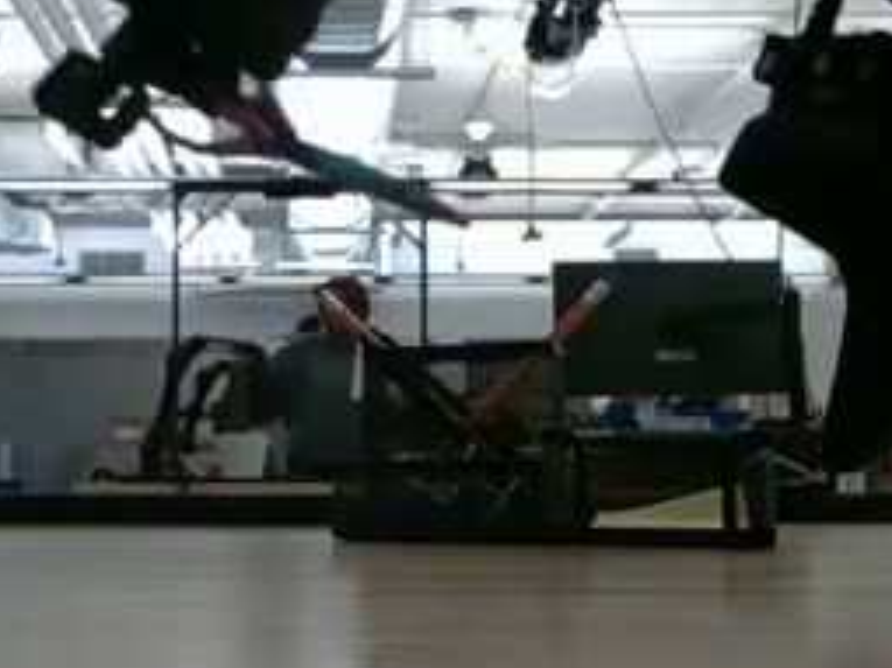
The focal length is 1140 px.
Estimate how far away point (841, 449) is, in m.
0.360
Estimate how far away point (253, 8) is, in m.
0.530
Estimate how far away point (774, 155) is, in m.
0.289
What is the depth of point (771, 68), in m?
0.349
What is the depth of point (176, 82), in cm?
58.2
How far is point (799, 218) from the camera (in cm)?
28.2
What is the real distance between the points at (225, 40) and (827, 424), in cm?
32.6
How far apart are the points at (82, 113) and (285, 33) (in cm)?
10.5
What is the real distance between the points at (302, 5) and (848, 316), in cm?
29.3
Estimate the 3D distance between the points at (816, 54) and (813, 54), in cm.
0.1
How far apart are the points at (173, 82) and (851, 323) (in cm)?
35.6
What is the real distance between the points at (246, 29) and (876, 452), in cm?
32.3
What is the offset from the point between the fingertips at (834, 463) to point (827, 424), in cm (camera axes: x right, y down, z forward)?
-0.5, -1.3, -0.6
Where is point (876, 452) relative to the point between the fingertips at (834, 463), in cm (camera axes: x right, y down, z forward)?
0.8, -0.5, -1.2
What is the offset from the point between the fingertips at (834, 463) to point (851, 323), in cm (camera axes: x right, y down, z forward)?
-0.4, -4.5, -2.2
